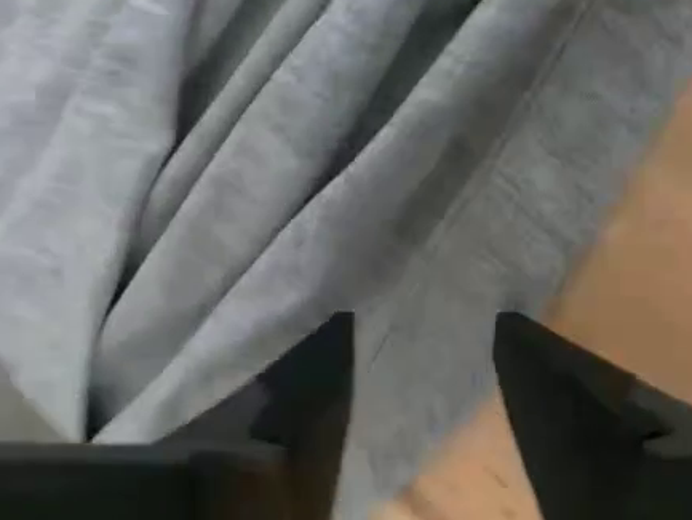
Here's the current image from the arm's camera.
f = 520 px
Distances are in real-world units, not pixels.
The vector from the spot at pixel x=627, y=37 to the spot at pixel x=485, y=191 has a length of 3.8 centimeters.
The camera's distance to the spot at pixel x=240, y=276 comes out to 13.9 centimeters.
The estimated distance from the spot at pixel x=13, y=288 to the spot at pixel x=240, y=276 is 9.9 centimeters.
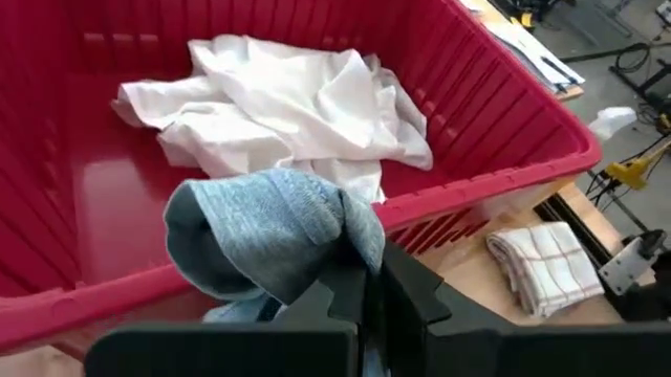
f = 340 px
The vector from the spot at pixel x=347, y=88 to the spot at pixel x=305, y=96 has a length of 5.8 centimeters.
The camera's distance to the spot at pixel x=347, y=88 comes out to 46.0 centimeters.
The estimated distance from the spot at pixel x=593, y=84 to the spot at pixel x=376, y=40 is 354.1 centimeters.
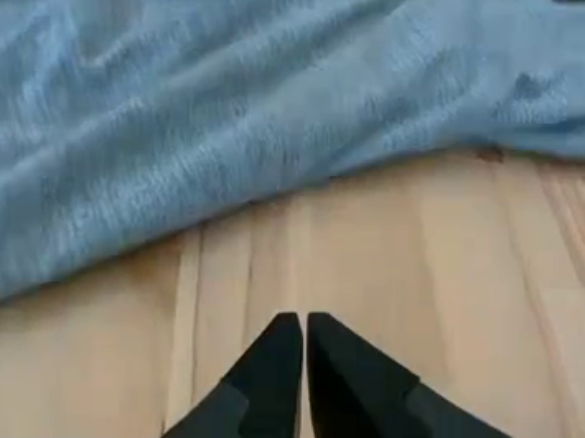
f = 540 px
The vector from the spot at pixel x=206, y=183 to the spot at pixel x=117, y=56 has a length of 6.5 centimeters.
The camera's distance to the spot at pixel x=313, y=358 comes out to 8.9 centimeters.
The estimated distance from the spot at pixel x=468, y=224 to the spot at pixel x=462, y=280 is 2.8 centimeters.
